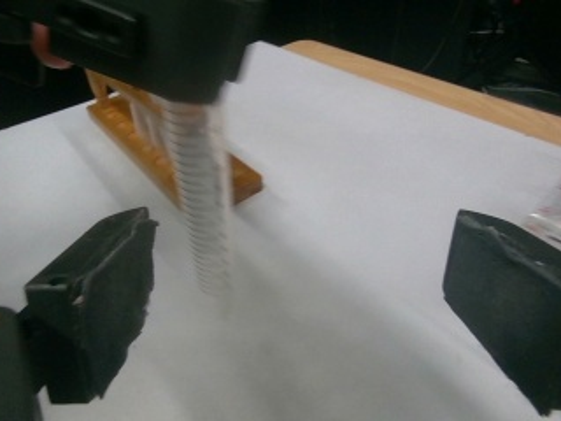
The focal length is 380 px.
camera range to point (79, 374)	6.7 centimeters
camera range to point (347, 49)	157.7 centimeters
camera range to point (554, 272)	7.1 centimeters
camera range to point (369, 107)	41.9 centimeters
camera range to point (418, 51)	144.3 centimeters
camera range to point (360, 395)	19.6 centimeters
